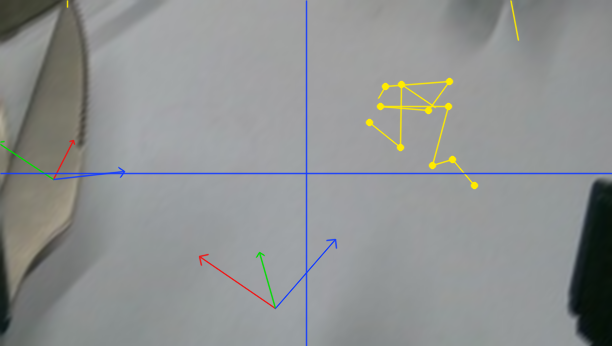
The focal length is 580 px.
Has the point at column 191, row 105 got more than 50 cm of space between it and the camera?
No
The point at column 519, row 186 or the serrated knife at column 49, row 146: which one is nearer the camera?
The serrated knife at column 49, row 146
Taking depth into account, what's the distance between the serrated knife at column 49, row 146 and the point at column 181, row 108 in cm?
5.6 cm
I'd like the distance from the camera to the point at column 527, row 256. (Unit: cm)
19.6 cm
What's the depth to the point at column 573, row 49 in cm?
28.8 cm
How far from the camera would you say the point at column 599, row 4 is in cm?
32.3 cm
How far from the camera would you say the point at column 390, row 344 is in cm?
16.4 cm
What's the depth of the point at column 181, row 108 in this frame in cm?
20.9 cm
